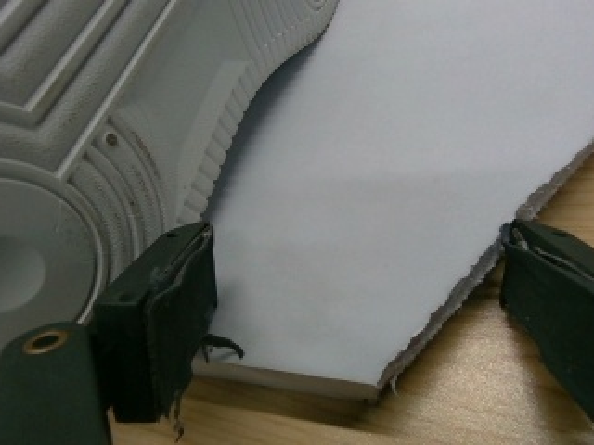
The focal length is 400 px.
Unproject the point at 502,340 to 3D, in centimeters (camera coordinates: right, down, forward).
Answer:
(5.1, 2.9, 9.6)

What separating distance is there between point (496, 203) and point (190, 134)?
82mm

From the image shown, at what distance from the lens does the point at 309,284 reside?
0.336 feet

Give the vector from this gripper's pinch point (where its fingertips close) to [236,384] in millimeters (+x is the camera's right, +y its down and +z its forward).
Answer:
(-33, 38, 1)

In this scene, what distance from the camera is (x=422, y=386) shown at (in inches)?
3.80

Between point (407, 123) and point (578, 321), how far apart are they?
7.9cm

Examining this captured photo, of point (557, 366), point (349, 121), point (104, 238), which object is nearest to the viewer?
point (557, 366)

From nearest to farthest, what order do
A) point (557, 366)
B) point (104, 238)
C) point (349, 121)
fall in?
point (557, 366) → point (104, 238) → point (349, 121)

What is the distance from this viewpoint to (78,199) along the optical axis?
83 millimetres

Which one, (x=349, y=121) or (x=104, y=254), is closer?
(x=104, y=254)

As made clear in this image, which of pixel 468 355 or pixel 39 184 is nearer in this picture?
pixel 39 184

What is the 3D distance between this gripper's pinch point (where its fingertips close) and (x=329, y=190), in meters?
0.019

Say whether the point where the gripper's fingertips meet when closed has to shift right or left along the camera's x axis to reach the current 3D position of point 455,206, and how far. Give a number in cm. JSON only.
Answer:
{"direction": "right", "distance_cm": 2.4}

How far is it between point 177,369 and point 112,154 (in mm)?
47

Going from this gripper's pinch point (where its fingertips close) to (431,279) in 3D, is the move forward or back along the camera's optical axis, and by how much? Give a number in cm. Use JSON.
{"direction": "back", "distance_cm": 1.9}

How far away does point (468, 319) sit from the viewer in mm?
102

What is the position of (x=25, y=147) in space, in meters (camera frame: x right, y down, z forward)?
(-0.048, -0.013, 0.074)

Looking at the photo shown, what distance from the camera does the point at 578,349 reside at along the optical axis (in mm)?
63

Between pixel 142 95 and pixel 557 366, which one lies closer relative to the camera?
pixel 557 366

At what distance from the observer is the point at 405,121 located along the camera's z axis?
0.126 m

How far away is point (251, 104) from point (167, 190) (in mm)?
69

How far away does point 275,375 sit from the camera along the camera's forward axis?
0.315 ft

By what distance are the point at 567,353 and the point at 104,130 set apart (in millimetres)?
98

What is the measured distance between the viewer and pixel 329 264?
0.104m

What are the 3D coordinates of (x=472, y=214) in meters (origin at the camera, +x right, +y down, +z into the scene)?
(0.044, -0.002, 0.098)

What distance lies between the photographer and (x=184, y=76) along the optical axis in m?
0.107

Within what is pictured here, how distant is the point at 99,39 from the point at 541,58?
124mm
